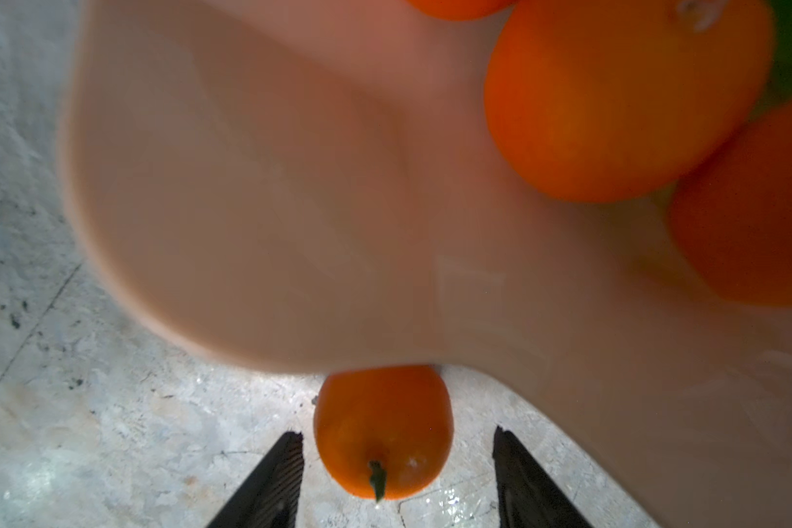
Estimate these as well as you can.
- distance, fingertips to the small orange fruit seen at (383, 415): 1.1 centimeters
